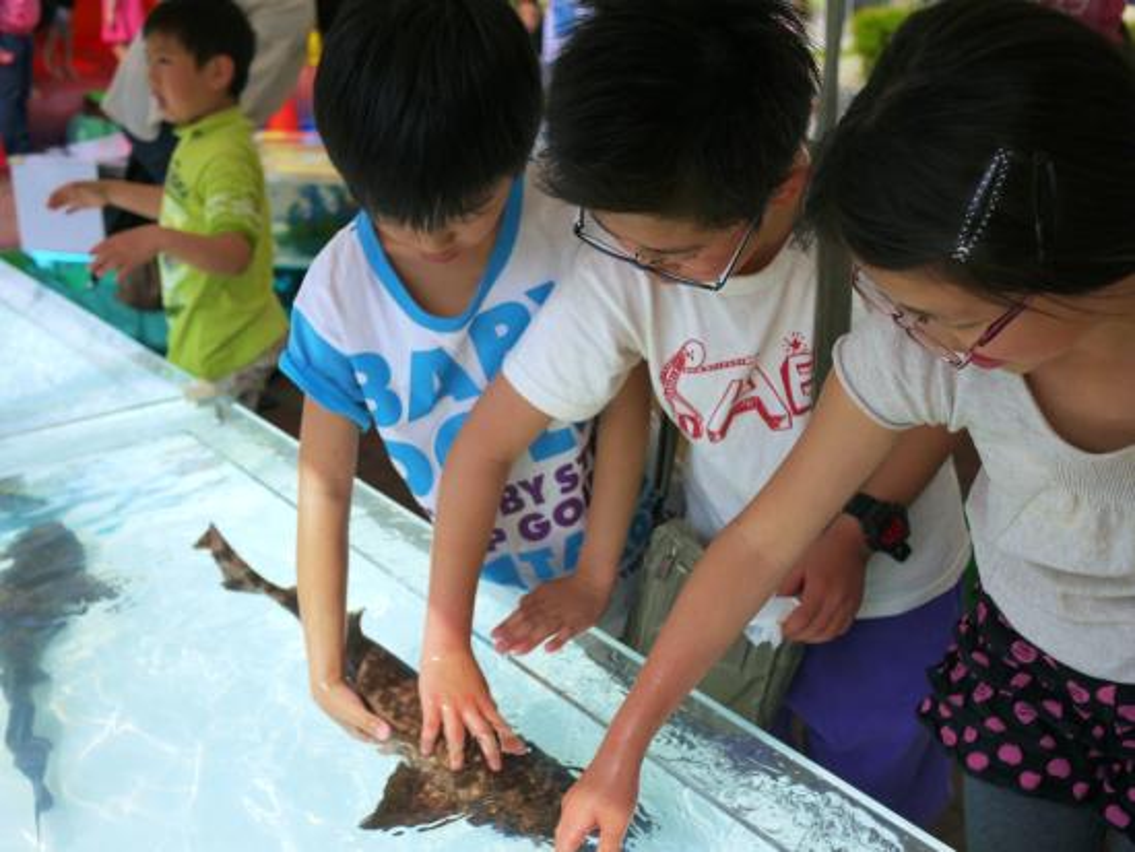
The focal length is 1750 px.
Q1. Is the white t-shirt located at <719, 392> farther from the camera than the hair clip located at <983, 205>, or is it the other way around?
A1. the white t-shirt

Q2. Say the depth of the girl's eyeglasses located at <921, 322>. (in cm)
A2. 108.4cm

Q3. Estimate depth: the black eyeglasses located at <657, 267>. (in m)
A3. 1.236m

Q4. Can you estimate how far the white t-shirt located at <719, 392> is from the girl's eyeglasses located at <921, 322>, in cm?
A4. 28.6cm

